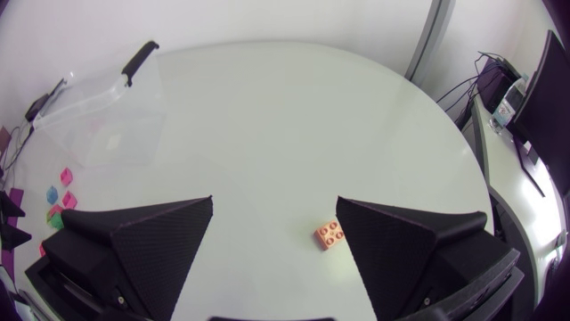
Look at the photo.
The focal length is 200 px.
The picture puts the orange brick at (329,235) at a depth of 24.6cm.
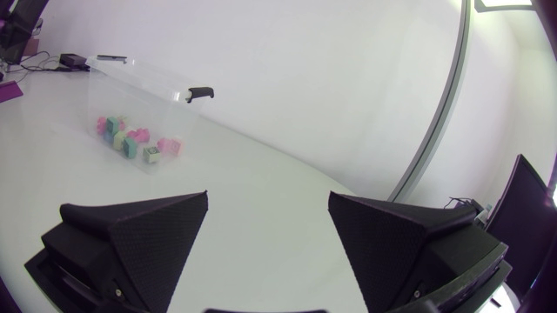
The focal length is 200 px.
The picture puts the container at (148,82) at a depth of 25.6cm.
